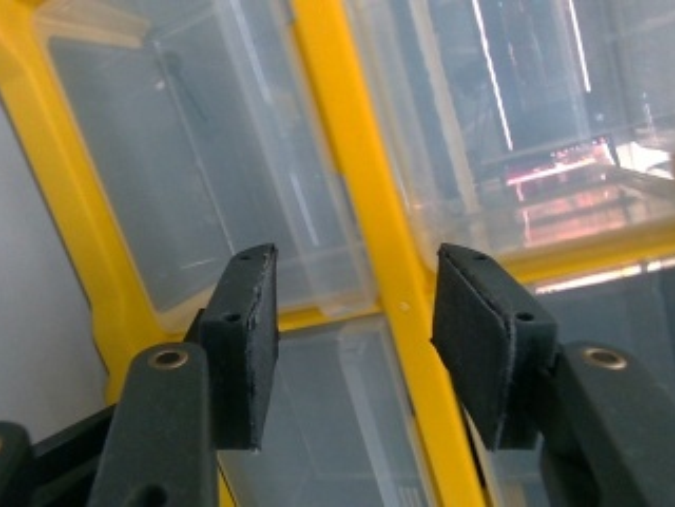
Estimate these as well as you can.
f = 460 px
### Next, the distance between the yellow divider at pixel (370, 212) and the surface at (76, 320).
Roughly 11.1 cm

### Next, the distance between the surface at (378, 379) and the surface at (441, 64).
Roughly 8.7 cm

### Next, the distance between the surface at (435, 55) and the surface at (382, 74).
Roughly 1.4 cm

### Next, the distance between the surface at (294, 273) and the surface at (152, 85).
Roughly 7.3 cm

### depth of the yellow divider at pixel (370, 212)
Roughly 12.3 cm

### the surface at (152, 85) further from lens than the surface at (441, 64)
(Y/N)
Y

### Check the photo: how much farther is the surface at (294, 273) than the surface at (382, 74)?
Roughly 2.1 cm

### At what distance from the camera does the surface at (76, 320) appear?
Roughly 15.7 cm

